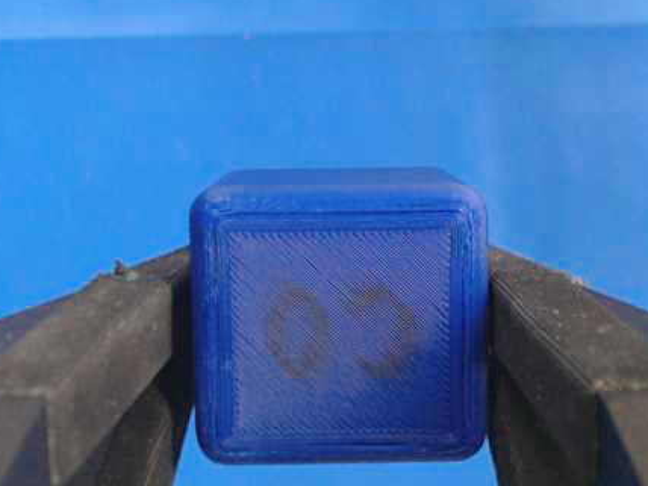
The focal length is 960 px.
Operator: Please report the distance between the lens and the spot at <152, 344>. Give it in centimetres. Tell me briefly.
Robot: Approximately 12.0 centimetres.
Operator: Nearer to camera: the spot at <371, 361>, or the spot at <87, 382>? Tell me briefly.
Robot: The spot at <87, 382>, by the look of it.
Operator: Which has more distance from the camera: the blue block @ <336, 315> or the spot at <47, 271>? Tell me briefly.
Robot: I think the spot at <47, 271>.
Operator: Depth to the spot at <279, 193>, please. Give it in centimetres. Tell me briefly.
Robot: Roughly 12.7 centimetres from the viewpoint.
